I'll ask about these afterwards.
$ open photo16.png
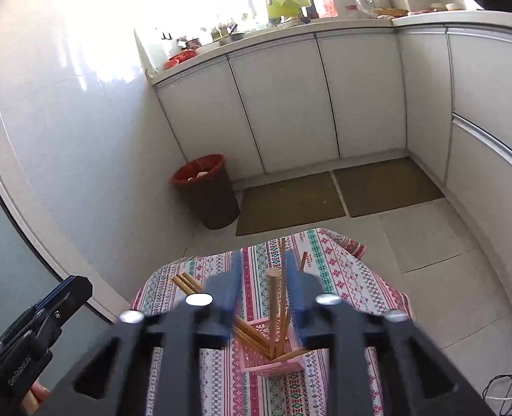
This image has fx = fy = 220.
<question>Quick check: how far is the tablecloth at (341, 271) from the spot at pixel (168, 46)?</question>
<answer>~1503 millimeters</answer>
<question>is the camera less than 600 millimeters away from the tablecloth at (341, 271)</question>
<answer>Yes</answer>
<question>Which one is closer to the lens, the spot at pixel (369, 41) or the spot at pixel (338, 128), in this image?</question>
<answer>The spot at pixel (369, 41)</answer>
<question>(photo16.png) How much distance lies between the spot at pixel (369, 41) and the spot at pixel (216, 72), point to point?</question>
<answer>~720 millimeters</answer>
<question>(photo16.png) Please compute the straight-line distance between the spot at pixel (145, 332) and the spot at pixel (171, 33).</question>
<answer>~1650 millimeters</answer>
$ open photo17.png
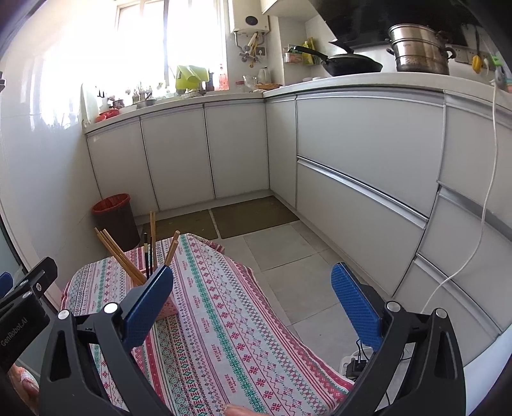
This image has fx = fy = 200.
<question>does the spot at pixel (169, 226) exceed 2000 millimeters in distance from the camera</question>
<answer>No</answer>
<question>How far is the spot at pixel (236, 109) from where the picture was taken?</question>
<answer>~1126 millimeters</answer>
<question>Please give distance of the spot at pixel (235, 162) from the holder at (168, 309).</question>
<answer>~1067 millimeters</answer>
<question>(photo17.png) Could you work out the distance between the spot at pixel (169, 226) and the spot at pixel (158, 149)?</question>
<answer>~503 millimeters</answer>
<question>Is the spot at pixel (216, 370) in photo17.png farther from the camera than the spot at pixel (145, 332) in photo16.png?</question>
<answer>Yes</answer>
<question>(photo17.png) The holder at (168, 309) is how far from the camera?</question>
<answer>~368 millimeters</answer>
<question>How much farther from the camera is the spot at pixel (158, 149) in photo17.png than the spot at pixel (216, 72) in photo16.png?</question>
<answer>200 millimeters</answer>
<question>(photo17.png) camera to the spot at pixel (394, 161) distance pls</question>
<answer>~447 millimeters</answer>
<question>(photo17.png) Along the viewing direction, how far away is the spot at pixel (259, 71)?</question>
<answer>~1430 millimeters</answer>
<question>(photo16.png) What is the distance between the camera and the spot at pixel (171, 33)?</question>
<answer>~1069 millimeters</answer>
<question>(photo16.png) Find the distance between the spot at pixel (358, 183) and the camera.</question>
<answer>~1030 millimeters</answer>
